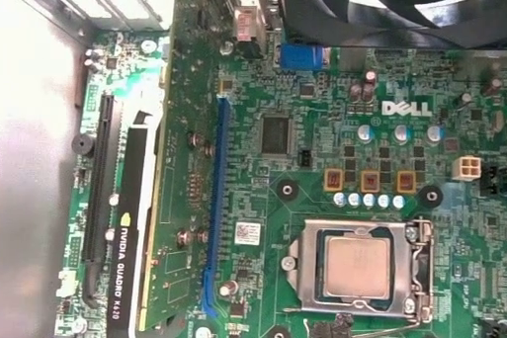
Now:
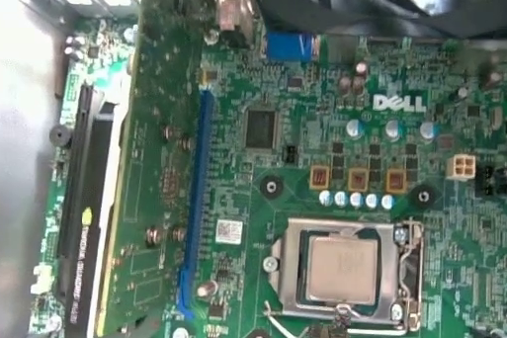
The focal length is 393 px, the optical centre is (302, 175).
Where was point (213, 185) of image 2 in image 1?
[231, 189]
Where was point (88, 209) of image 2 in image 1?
[126, 212]
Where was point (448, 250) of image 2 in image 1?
[456, 246]
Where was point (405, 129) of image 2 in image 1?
[413, 133]
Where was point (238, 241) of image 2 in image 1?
[257, 242]
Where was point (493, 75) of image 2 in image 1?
[494, 81]
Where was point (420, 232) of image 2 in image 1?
[430, 230]
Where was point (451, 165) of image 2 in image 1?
[457, 166]
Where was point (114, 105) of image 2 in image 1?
[146, 115]
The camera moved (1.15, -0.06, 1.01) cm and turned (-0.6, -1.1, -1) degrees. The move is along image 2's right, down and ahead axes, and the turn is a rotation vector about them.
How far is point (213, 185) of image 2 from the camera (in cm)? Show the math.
Same point in image 1: (231, 189)
Lens distortion: small
Corrected for the turn = (231, 189) rotated by (0.6, 1.1, 1) degrees = (239, 184)
Shift in x = 239 − 213 = 26 px
Pixels from centre = 239 − 302 = -63 px
Depth = (focal length × move right − pixels from centre × move ahead) ÷ shift = (393 × 1.15 − (-63) × 1.01) ÷ 26 = (451.95 − (-63.63)) ÷ 26 = 515.58 ÷ 26 = 19.8 cm
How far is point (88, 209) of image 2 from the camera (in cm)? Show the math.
Same point in image 1: (126, 212)
Lens distortion: small
Corrected for the turn = (126, 212) rotated by (0.6, 1.1, 1) degrees = (135, 205)
Shift in x = 135 − 88 = 47 px
Pixels from centre = 135 − 302 = -167 px
Depth = (focal length × move right − pixels from centre × move ahead) ÷ shift = (393 × 1.15 − (-167) × 1.01) ÷ 47 = (451.95 − (-168.67)) ÷ 47 = 620.62 ÷ 47 = 13.2 cm
